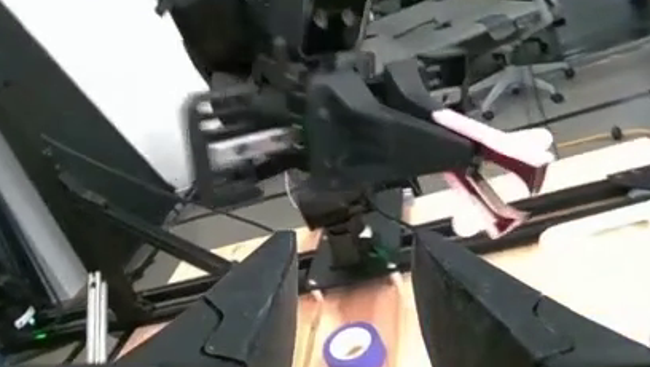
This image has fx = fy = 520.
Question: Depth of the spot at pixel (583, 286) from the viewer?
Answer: 503 mm.

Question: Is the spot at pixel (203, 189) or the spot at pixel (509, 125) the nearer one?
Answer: The spot at pixel (203, 189).

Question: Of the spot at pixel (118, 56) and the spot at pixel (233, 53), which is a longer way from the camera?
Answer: The spot at pixel (118, 56).

